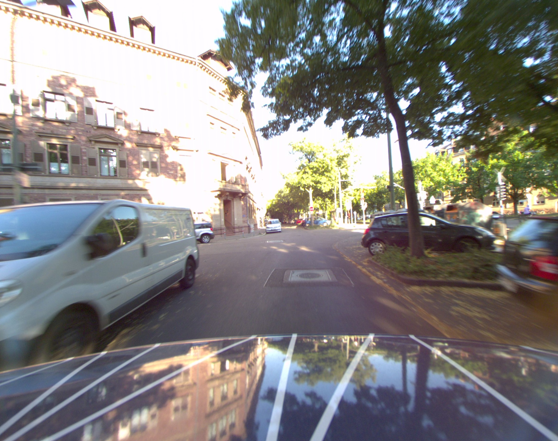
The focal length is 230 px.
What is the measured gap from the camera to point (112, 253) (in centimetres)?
336

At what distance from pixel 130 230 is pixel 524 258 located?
5.45 metres

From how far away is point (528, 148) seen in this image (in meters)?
6.51

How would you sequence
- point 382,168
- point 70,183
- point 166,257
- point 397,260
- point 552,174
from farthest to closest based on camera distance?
point 382,168 > point 552,174 > point 70,183 > point 397,260 > point 166,257

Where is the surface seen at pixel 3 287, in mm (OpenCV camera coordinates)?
(-2427, 593, 2202)

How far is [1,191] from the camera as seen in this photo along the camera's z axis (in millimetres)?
16476

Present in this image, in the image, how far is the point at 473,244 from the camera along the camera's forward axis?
6369mm

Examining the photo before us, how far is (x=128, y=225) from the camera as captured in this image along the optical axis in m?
3.71

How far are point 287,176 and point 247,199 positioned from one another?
7.06m

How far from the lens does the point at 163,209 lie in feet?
67.7

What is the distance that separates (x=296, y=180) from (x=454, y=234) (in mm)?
25392

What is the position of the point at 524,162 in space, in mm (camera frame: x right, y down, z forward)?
(36984, -8759, 31619)

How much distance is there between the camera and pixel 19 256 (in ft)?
7.93

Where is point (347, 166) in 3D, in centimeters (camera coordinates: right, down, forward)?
(1067, -823, 3423)

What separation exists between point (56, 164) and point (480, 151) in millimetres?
26342

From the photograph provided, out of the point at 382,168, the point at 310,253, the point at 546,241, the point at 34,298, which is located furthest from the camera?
the point at 382,168

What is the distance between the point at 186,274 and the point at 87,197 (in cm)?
1808

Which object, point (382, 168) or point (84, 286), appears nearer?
point (84, 286)

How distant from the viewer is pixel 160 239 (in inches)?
176

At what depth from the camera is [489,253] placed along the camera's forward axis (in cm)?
597

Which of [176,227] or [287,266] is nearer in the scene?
[176,227]

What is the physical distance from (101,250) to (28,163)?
2096cm

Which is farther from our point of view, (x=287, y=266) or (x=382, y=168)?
(x=382, y=168)
